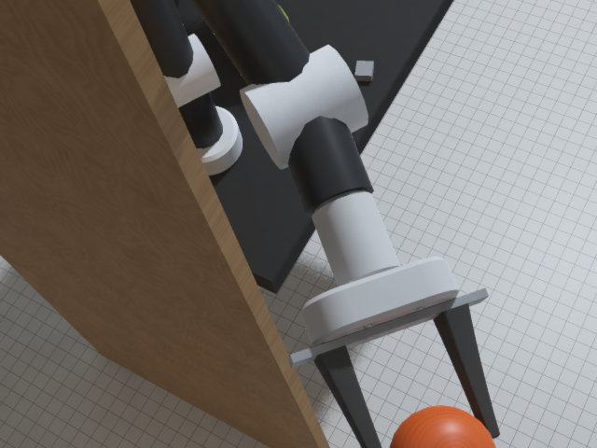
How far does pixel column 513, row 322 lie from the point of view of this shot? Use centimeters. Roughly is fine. 167 cm
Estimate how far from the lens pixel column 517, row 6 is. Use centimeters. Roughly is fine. 204 cm
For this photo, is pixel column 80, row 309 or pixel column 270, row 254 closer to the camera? pixel column 270, row 254
